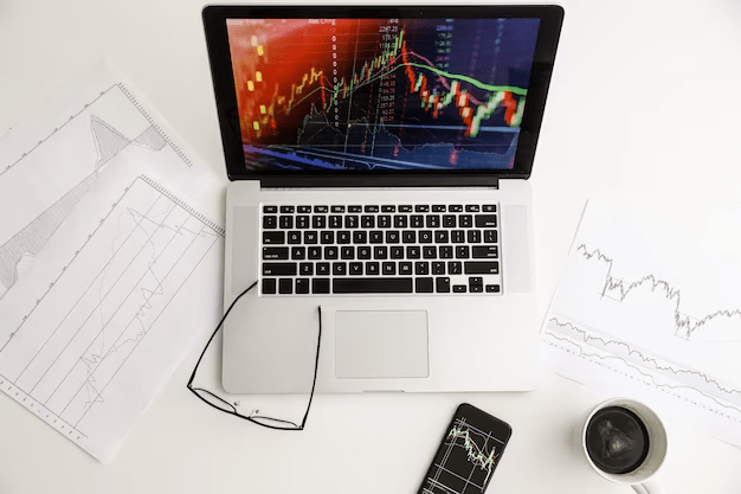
max dimension of the spacebar key near (x=372, y=286): 0.092 meters
the laptop keyboard longest dimension: 0.275 meters
the eyeglasses width, estimated: 0.140 meters
